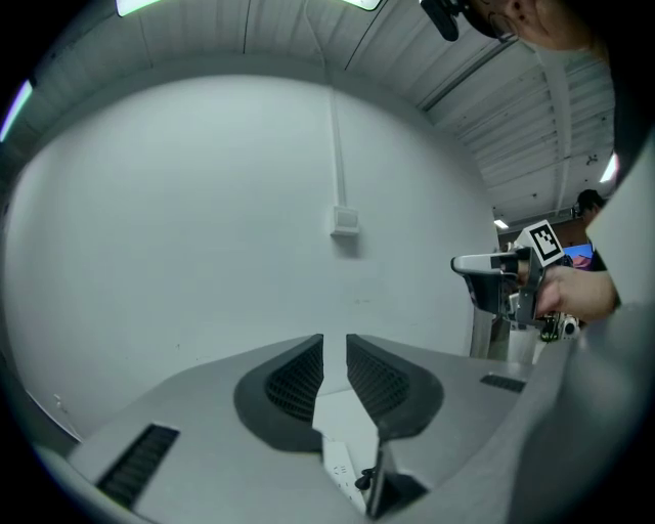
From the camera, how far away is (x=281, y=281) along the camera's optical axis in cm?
43.3

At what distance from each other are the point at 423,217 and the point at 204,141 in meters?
0.974

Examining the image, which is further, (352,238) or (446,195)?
(446,195)

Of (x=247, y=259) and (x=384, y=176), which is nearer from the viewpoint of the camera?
(x=247, y=259)

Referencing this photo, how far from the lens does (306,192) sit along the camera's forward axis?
0.483m

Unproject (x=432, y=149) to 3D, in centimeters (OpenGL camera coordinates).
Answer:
(73.2, 78.6, -83.4)

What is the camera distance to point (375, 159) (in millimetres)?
608

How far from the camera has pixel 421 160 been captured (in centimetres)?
74.8

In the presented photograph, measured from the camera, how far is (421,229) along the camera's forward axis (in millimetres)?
659

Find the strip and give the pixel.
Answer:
(343, 477)

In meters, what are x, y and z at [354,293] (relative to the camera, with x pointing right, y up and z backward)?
(0.086, -0.110, -0.508)

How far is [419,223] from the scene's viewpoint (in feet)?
2.163

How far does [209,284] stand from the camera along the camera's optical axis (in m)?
0.362

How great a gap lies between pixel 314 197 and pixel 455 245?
2.830 ft

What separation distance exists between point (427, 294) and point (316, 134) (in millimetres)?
842

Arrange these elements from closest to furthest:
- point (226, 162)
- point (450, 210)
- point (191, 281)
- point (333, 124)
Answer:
point (191, 281), point (226, 162), point (333, 124), point (450, 210)

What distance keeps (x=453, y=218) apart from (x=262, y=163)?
3.493 feet

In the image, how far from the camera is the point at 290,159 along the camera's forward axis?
474mm
